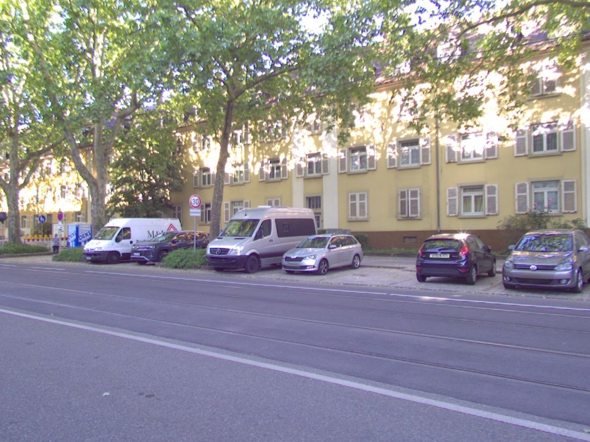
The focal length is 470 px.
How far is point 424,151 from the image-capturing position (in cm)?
2807

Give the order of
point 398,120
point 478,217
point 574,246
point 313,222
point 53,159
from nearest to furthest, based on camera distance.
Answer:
point 574,246, point 313,222, point 478,217, point 398,120, point 53,159

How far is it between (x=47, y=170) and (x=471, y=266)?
51.0m

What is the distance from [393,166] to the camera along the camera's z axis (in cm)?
2909

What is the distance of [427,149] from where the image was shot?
2798cm

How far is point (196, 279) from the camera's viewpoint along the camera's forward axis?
15468 millimetres

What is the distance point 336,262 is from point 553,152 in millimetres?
13845

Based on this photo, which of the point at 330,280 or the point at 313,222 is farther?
the point at 313,222

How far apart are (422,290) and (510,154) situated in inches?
604

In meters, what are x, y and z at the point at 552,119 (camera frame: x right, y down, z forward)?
(12.74, -4.91, 24.57)

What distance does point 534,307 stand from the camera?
9141 millimetres

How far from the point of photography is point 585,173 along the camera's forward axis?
23730 millimetres

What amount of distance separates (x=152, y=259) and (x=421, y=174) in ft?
52.5

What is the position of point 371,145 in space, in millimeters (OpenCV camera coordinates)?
(4755, -4636, 29948)

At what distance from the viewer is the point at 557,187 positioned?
2453cm

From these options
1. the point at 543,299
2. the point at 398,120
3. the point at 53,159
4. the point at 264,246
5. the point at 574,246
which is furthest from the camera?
the point at 53,159

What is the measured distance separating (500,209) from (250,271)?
14.9 metres

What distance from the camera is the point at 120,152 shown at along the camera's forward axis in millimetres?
38995

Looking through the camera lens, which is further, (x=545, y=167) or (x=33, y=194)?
(x=33, y=194)

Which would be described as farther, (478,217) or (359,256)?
(478,217)

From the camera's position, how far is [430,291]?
12.7 metres

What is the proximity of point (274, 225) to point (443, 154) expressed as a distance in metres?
12.9

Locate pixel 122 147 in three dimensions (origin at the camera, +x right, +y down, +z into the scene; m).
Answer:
(-14.69, -6.06, 39.04)
